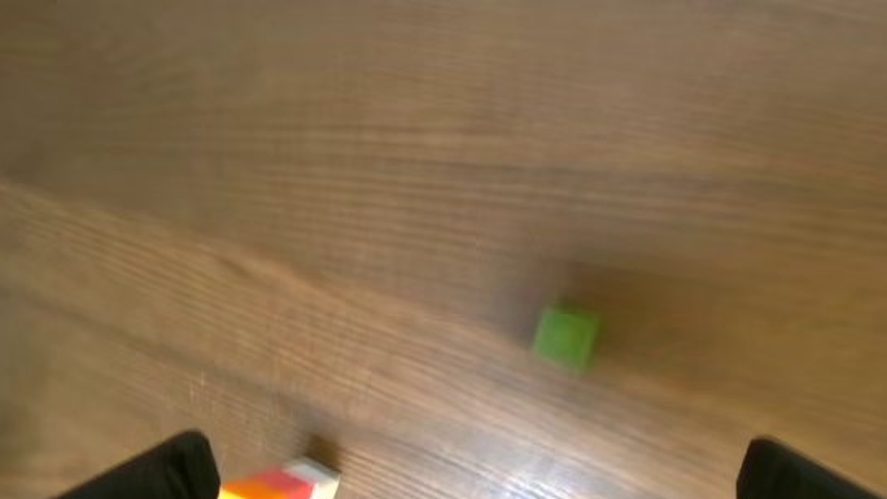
In reality, the green cube is twenty-seven millimetres wide.
The estimated depth of the green cube from the camera is two hundred sixty-six millimetres.
